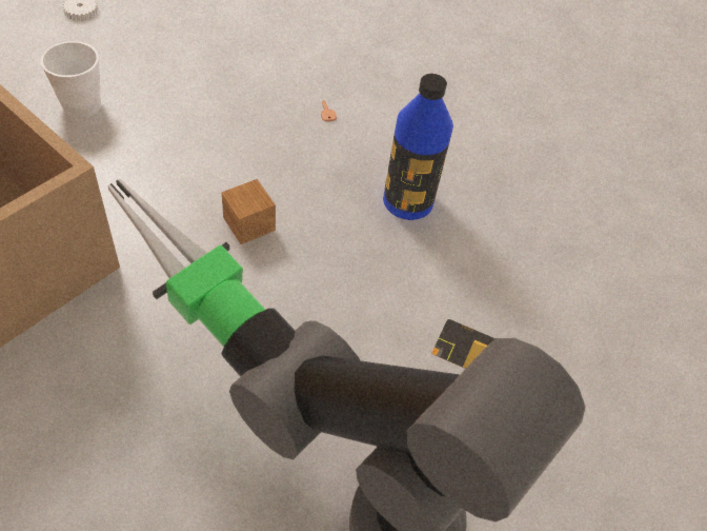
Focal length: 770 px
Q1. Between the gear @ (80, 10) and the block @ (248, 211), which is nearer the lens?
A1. The block

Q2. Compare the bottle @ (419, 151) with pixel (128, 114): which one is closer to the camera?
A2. The bottle @ (419, 151)

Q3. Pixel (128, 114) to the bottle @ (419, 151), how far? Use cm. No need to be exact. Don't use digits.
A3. Forty-three centimetres

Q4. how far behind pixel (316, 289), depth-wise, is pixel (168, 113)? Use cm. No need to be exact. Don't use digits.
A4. Sixteen centimetres

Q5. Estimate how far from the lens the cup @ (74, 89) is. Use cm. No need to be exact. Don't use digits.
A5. One hundred centimetres

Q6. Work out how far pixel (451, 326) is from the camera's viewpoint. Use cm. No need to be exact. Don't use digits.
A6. Ninety centimetres

